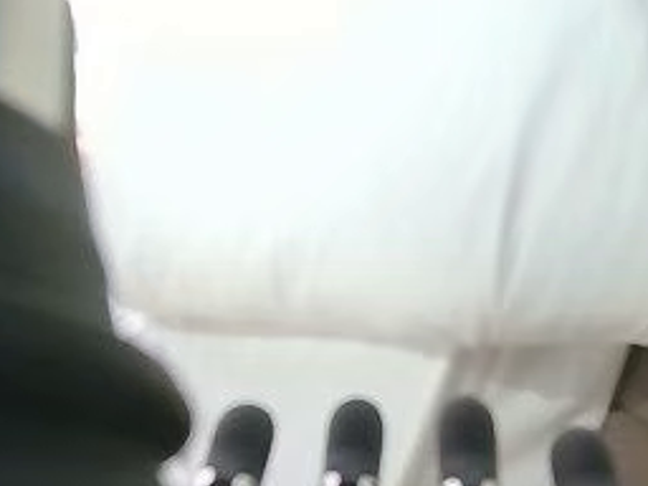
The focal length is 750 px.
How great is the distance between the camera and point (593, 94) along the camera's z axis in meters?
0.498

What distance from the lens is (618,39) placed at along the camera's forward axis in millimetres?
495

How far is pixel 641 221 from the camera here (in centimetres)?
47.7

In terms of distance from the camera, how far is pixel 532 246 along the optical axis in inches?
19.95

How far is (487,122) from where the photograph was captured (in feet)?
1.780

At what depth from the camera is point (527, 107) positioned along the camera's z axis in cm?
52.4

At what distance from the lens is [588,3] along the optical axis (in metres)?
0.511

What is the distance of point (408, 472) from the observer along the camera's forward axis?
613 millimetres
